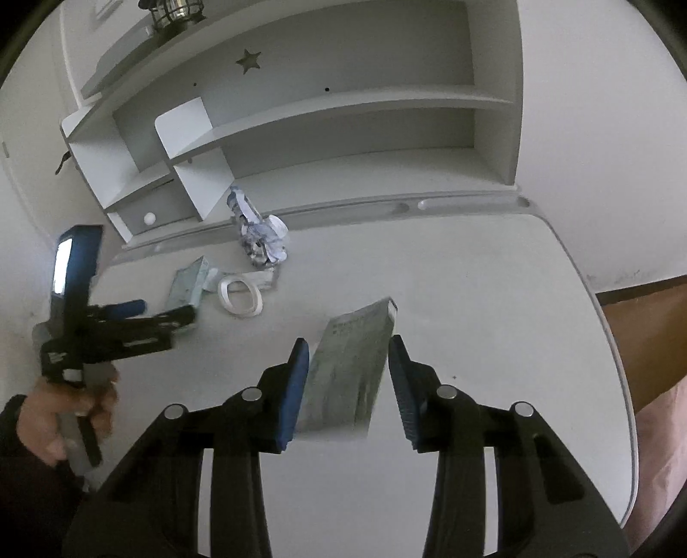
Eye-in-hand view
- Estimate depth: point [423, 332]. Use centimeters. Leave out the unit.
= 19
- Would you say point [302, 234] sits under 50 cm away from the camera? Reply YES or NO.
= YES
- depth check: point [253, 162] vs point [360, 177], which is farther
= point [253, 162]
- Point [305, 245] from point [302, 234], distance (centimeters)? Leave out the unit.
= 2
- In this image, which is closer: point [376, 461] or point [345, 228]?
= point [376, 461]
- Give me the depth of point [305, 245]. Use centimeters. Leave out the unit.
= 29
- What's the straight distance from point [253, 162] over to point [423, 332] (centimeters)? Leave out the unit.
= 44
